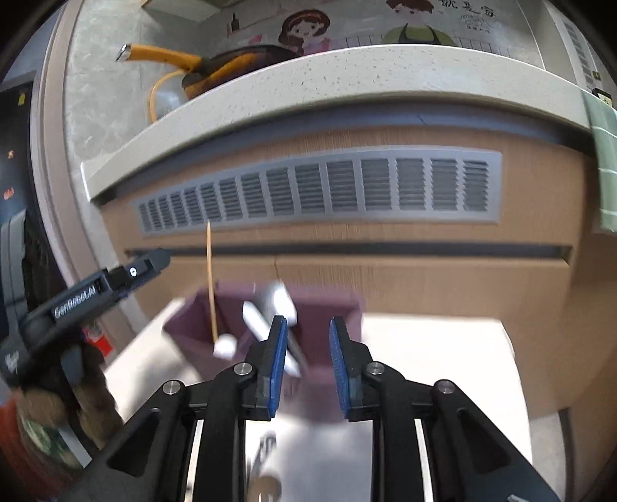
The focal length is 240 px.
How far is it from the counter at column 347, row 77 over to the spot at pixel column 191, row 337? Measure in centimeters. 31.4 cm
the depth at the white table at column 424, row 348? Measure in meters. 0.250 m
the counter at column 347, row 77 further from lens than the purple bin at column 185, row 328 no
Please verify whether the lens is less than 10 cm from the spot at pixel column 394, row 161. no
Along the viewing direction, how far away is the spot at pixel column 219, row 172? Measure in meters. 0.287 m
